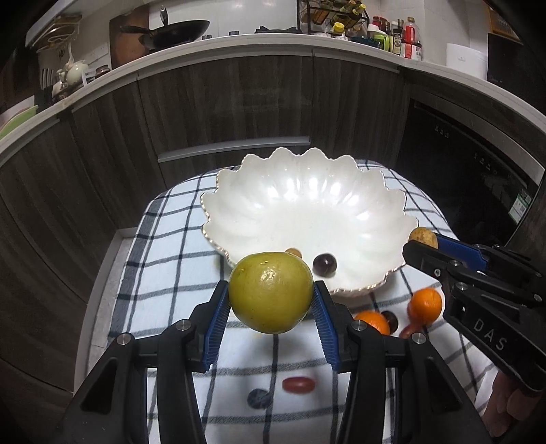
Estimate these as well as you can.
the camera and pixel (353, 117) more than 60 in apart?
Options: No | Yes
No
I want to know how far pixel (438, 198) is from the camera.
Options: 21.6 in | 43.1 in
21.6 in
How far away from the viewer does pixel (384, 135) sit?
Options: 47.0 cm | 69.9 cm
69.9 cm
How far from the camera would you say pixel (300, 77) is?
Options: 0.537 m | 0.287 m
0.537 m
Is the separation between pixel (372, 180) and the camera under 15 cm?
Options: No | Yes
No
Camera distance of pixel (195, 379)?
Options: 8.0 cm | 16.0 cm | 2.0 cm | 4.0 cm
16.0 cm
